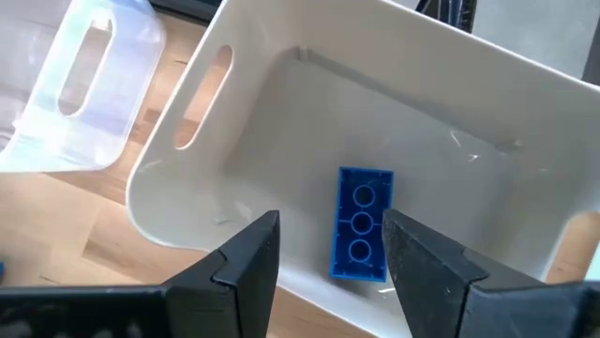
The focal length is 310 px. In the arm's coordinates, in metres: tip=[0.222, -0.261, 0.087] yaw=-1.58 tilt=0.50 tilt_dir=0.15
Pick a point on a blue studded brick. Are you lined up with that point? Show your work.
Blue studded brick: pixel (362, 224)
Going straight down, the gripper lands at: (335, 218)
Offset right in the image ≈ 0.016 m
Offset up in the image ≈ -0.004 m
Image right, in the arm's axes = (cos(yaw), sin(yaw)) = (cos(-1.58), sin(-1.58)) = (-0.009, -1.000)
Image up, in the arm's axes = (-sin(yaw), cos(yaw)) = (1.000, -0.009)
Move = offset right × image right + offset up × image up = 0.016 × (-0.009, -1.000) + (-0.004) × (1.000, -0.009) = (-0.004, -0.016) m
Goal = tip + move = (0.222, -0.261) + (-0.004, -0.016) = (0.218, -0.277) m
Distance to move = √((-0.004)² + (-0.016)²) = 0.016 m
Lined up (within 0.02 m)? 0.016 < 0.02, so yes
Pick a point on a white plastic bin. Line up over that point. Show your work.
White plastic bin: pixel (280, 113)
Going straight down, the gripper lands at: (335, 218)
Offset right in the image ≈ -0.037 m
Offset up in the image ≈ 0.072 m
Image right, in the arm's axes = (cos(yaw), sin(yaw)) = (cos(-1.58), sin(-1.58)) = (-0.009, -1.000)
Image up, in the arm's axes = (-sin(yaw), cos(yaw)) = (1.000, -0.009)
Move = offset right × image right + offset up × image up = -0.037 × (-0.009, -1.000) + 0.072 × (1.000, -0.009) = (0.072, 0.036) m
Goal = tip + move = (0.222, -0.261) + (0.072, 0.036) = (0.294, -0.225) m
Distance to move = √(0.072² + 0.036²) = 0.080 m
Already lined up (within 0.02 m)? 0.080 ≥ 0.02, so no
